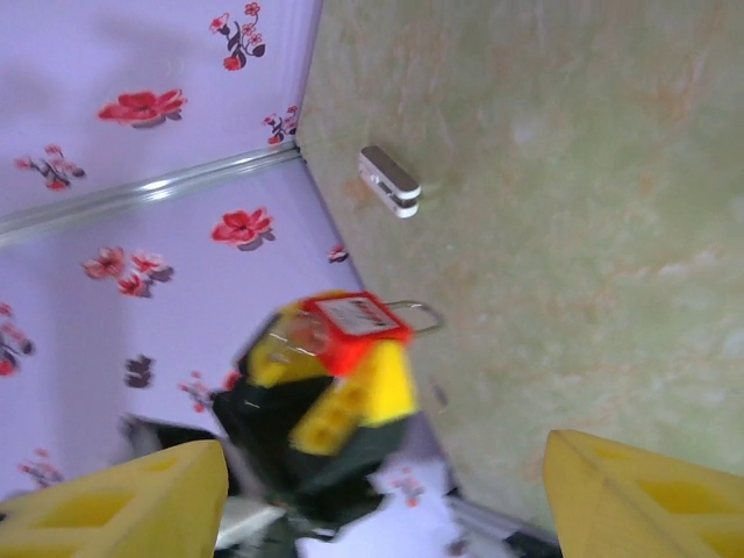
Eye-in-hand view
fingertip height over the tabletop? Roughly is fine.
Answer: 25 centimetres
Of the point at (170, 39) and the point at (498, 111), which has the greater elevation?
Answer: the point at (170, 39)
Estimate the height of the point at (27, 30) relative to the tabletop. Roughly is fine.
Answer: 32 centimetres
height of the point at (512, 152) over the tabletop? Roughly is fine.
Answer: 0 centimetres
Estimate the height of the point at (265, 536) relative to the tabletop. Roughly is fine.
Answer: 28 centimetres
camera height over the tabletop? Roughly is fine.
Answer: 27 centimetres
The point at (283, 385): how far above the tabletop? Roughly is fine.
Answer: 24 centimetres
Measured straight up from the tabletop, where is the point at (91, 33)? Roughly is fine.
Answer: 26 centimetres
